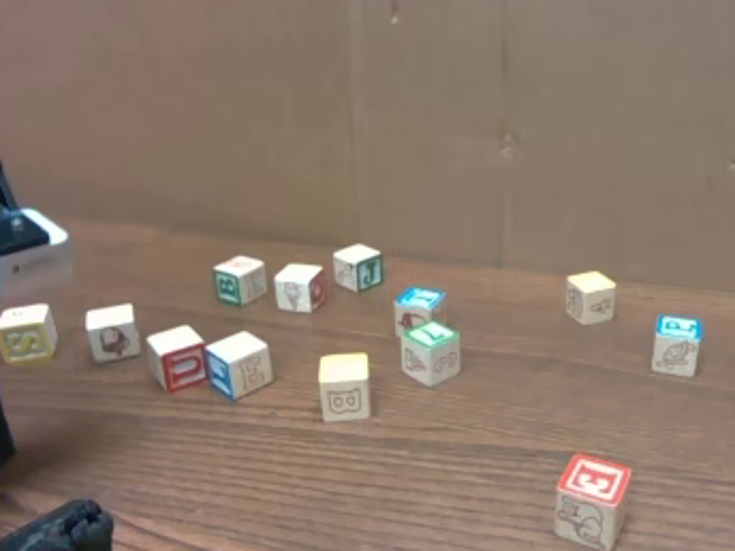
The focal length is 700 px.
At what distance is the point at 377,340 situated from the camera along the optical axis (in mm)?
529

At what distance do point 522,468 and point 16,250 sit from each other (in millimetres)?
279

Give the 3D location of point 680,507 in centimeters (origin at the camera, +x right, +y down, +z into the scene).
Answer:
(16.3, 12.2, 34.0)

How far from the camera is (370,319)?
564 millimetres

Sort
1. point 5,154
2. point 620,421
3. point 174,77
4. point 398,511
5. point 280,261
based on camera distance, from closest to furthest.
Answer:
point 398,511, point 620,421, point 280,261, point 174,77, point 5,154

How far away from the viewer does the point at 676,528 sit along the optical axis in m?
0.327

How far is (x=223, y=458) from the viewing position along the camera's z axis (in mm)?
417

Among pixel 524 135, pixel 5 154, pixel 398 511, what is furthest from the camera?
pixel 5 154

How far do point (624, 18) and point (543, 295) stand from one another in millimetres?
233

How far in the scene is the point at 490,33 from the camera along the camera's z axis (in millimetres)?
571

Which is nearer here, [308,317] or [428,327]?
[428,327]

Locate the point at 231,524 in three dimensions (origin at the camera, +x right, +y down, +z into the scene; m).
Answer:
(-0.068, 0.127, 0.366)

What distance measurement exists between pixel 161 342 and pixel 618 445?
303mm

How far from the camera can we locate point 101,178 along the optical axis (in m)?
0.849

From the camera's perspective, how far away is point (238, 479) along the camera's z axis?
397 millimetres

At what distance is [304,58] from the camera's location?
0.658 meters

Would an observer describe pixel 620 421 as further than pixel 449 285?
No

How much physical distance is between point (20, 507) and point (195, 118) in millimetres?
452

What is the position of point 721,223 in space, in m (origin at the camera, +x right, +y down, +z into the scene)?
(0.296, -0.044, 0.545)

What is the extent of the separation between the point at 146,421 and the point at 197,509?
96 millimetres

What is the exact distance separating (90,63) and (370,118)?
0.332 metres

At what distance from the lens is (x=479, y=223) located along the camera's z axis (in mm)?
642

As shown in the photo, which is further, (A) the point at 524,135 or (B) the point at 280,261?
(B) the point at 280,261
